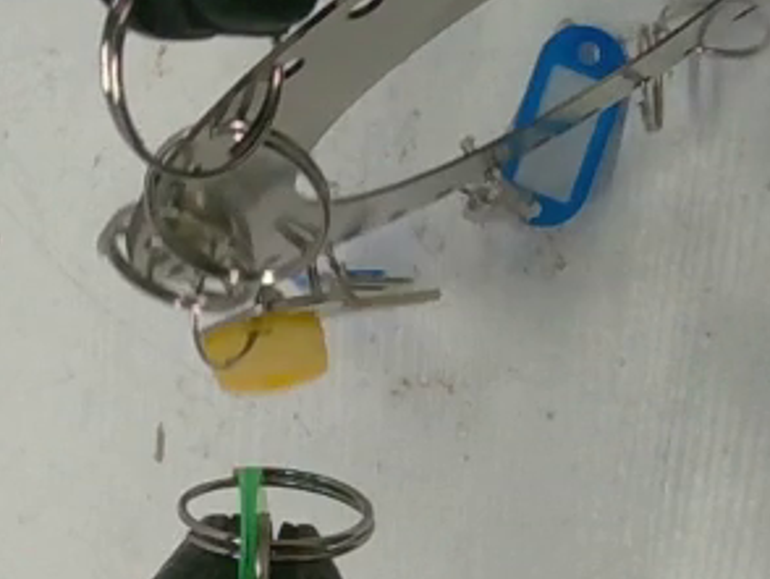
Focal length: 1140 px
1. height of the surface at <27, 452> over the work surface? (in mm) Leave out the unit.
0
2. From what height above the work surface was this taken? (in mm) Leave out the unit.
279
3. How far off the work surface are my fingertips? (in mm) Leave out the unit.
158
